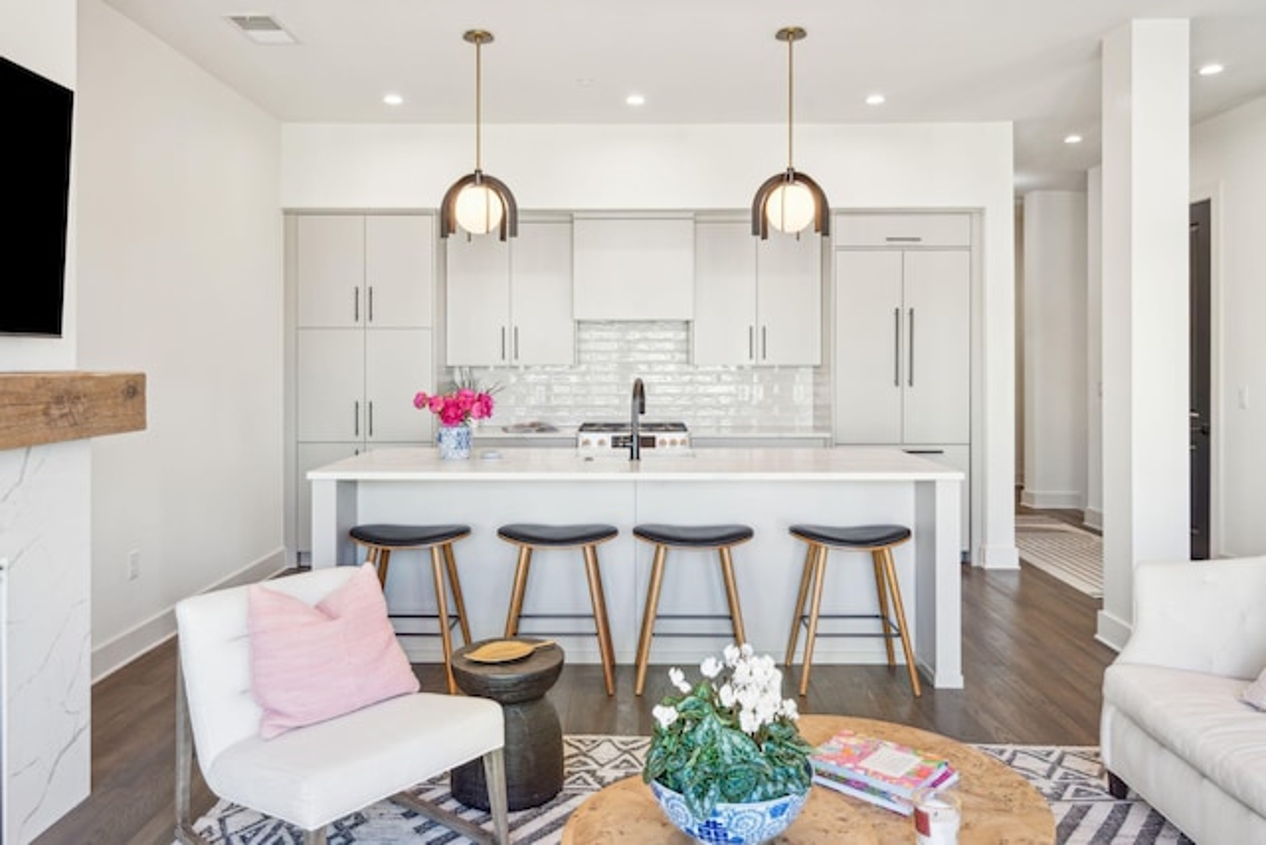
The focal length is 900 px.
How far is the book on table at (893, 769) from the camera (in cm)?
187.9
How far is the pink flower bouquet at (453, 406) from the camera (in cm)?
403.9
